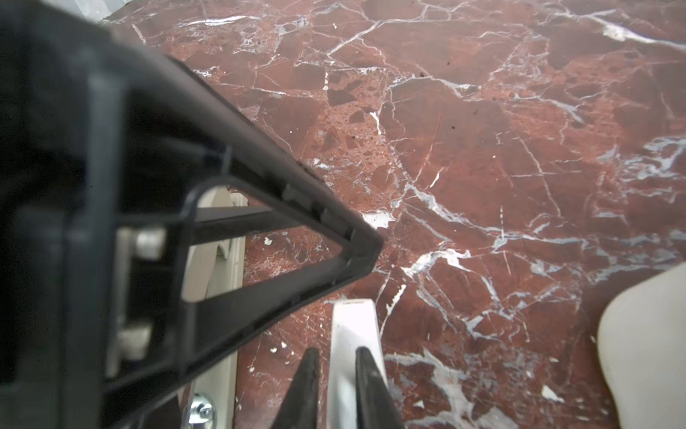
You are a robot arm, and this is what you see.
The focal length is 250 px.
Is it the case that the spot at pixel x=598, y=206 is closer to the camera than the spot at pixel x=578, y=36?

yes

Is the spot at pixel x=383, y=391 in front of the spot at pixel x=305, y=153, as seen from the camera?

yes

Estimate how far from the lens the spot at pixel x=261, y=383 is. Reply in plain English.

Around 5.2 in.

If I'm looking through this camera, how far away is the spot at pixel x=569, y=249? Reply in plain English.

About 6.0 in.

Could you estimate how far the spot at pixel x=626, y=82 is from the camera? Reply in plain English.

Around 8.4 in.

